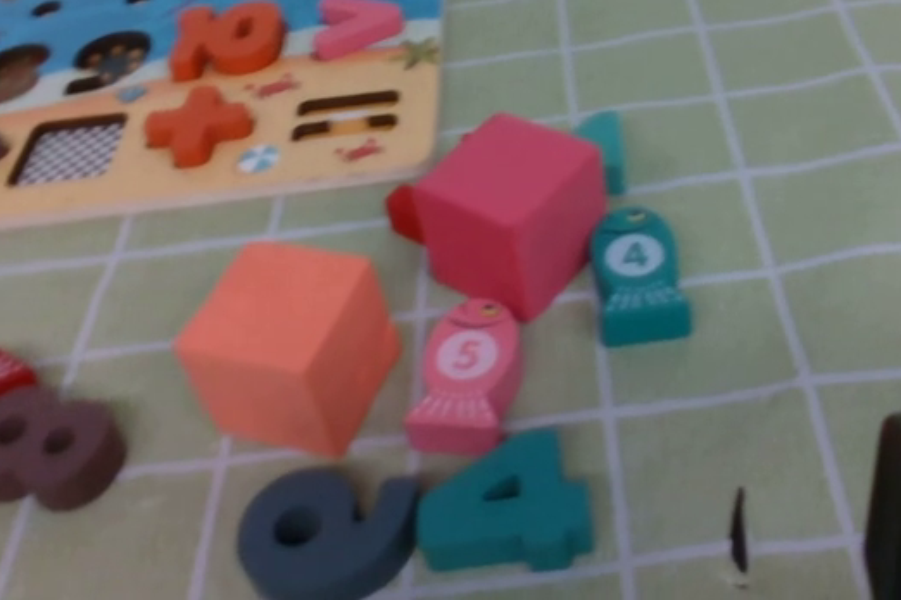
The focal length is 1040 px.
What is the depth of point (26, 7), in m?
0.447
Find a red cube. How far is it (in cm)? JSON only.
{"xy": [511, 212], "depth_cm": 26.3}
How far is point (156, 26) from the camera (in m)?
0.422
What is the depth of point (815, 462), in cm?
24.3
